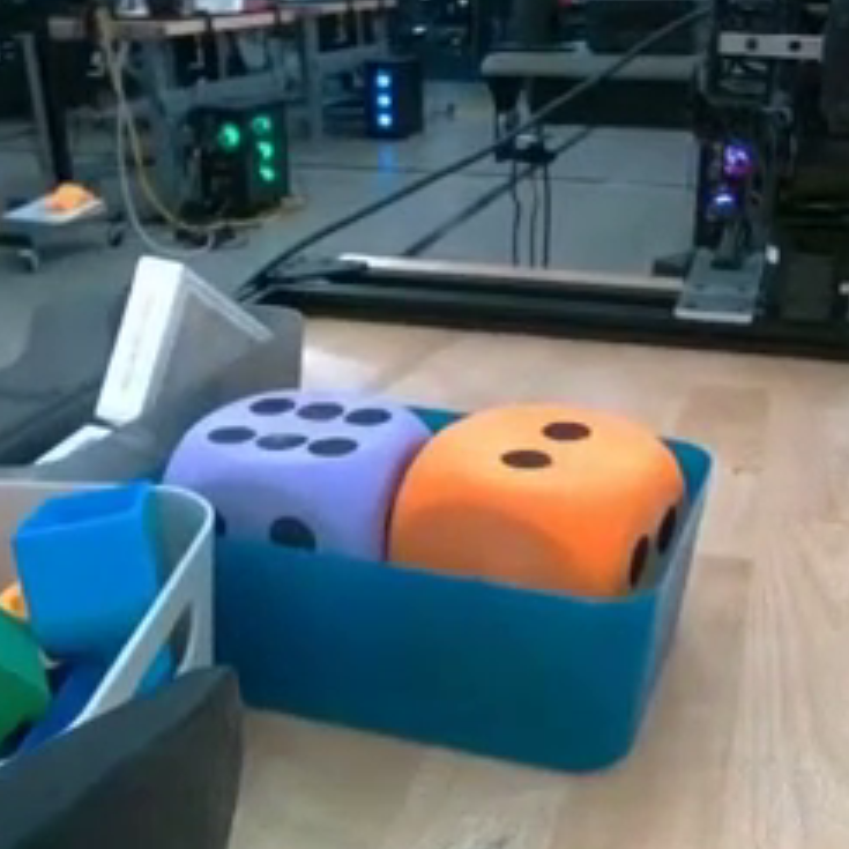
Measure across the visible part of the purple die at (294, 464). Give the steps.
True size ≈ 7.6 cm
Endpoints: (178, 446), (397, 481)
Size in pixels = √((397 - 178)² + (481 - 446)²) = 222 px
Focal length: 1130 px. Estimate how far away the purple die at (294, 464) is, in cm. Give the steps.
Distance from the camera = focal length · true size / size in pixels = 1130 · 7.6 / 222 = 38.7 cm
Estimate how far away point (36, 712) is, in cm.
26.5
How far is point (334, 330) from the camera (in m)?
0.76
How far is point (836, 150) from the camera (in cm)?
66.5
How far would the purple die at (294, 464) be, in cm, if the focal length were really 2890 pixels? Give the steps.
Distance from the camera = focal length · true size / size in pixels = 2890 · 7.6 / 222 = 98.9 cm
